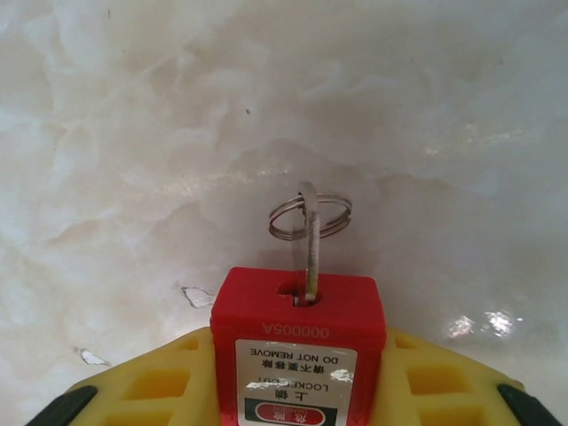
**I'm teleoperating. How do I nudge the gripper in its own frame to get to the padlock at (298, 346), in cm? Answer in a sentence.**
To touch the padlock at (298, 346), the robot must shift its gripper 0.2 centimeters right, 1.4 centimeters up and 1.3 centimeters back.

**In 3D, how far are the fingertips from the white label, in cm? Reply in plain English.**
Straight-line range from the fingertips to the white label: 1.4 centimeters.

